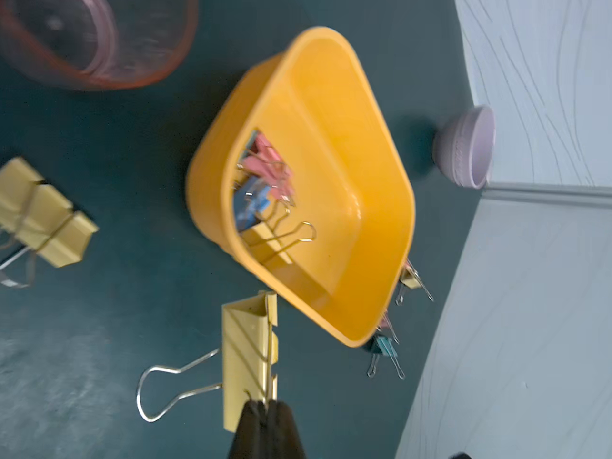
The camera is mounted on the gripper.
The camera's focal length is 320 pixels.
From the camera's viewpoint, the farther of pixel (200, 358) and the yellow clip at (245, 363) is pixel (200, 358).
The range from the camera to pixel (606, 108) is 592 mm.
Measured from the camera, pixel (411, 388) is 634 mm away.
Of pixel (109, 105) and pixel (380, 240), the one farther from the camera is pixel (380, 240).
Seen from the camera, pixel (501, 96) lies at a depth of 642 mm.
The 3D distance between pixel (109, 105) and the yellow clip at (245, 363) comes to 163 mm.
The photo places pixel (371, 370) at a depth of 492 mm.
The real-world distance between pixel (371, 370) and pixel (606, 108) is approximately 553 mm.
